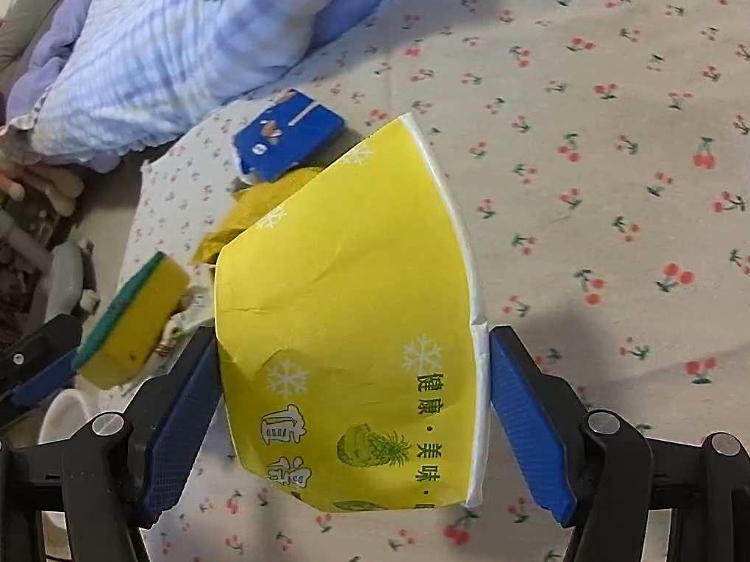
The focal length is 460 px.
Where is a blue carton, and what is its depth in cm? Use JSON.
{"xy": [286, 133], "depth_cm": 33.8}
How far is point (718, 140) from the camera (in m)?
0.174
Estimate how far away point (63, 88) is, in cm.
94.1
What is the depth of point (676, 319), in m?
0.158
